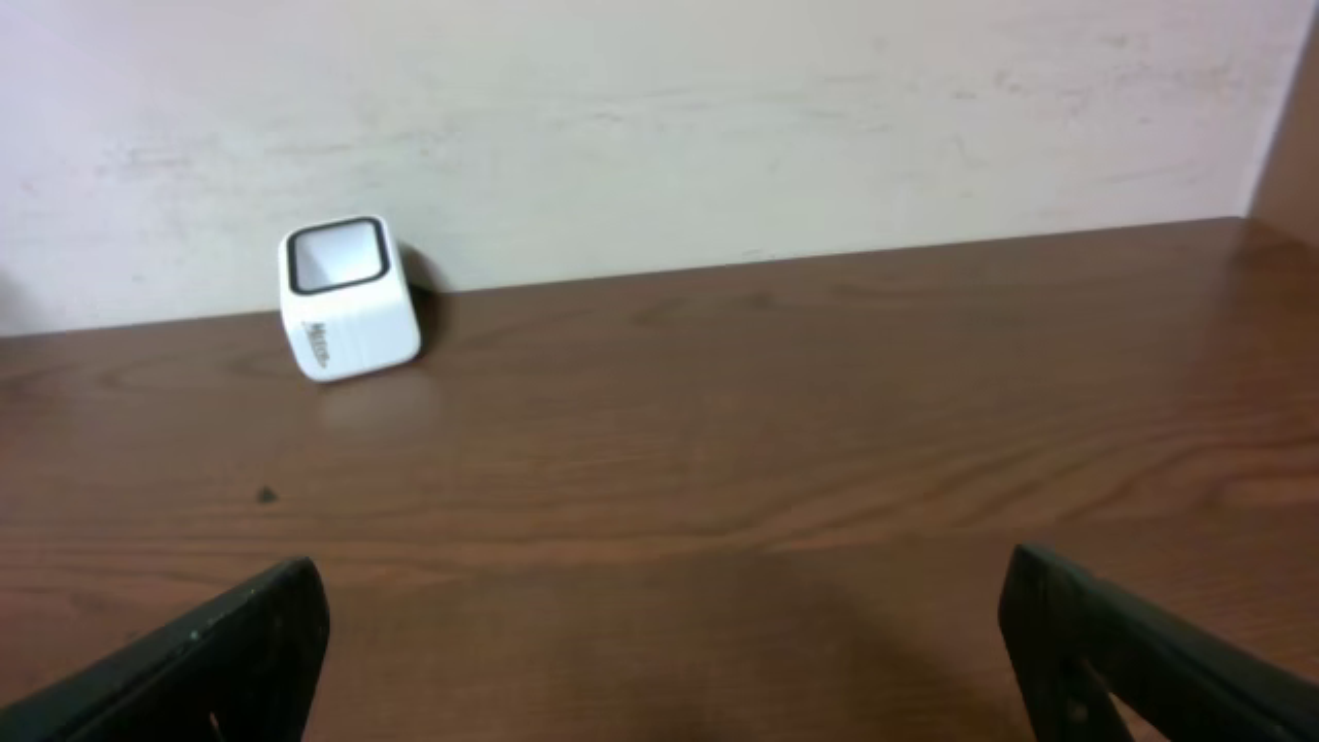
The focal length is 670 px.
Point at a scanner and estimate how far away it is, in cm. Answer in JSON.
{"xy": [349, 299], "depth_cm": 46.8}
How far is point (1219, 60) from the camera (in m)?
0.524
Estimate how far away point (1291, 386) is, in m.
0.377
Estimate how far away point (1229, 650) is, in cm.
6.4
